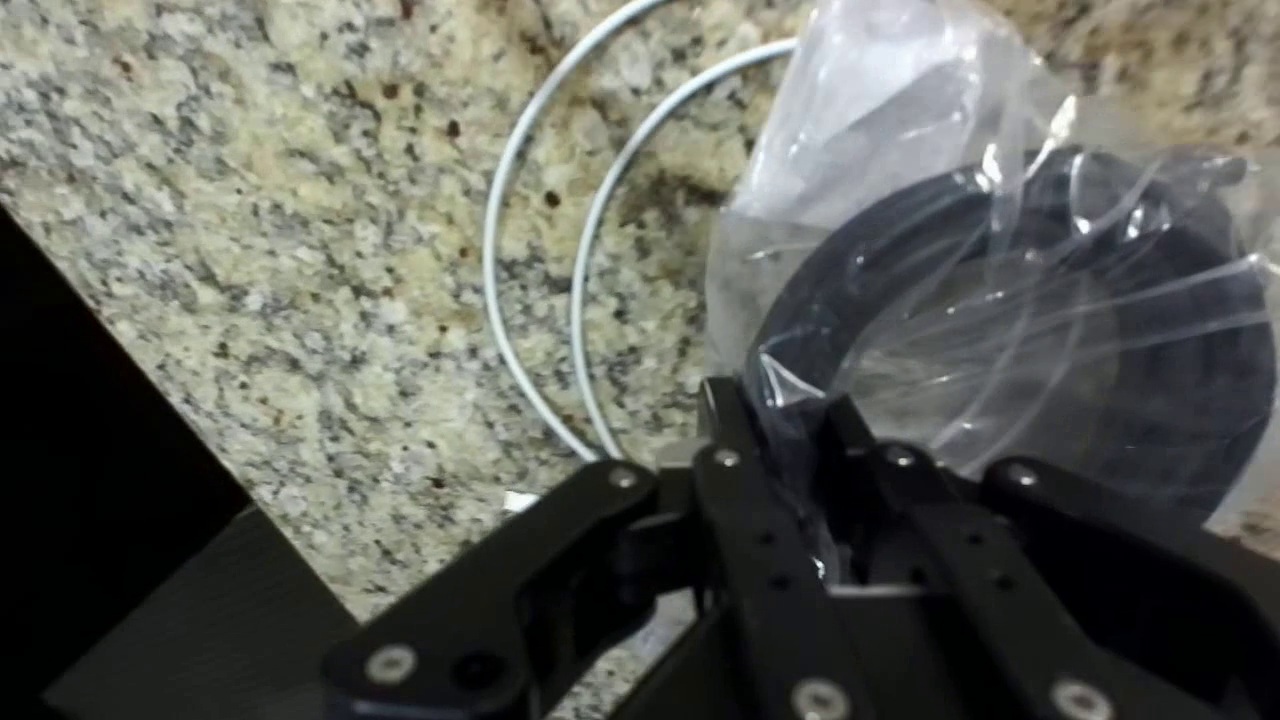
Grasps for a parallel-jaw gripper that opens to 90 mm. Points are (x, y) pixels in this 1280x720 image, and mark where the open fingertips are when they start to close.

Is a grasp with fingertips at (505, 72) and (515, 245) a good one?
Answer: No

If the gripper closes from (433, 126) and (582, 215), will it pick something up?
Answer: Yes

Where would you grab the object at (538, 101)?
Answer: [[472, 134], [554, 180]]

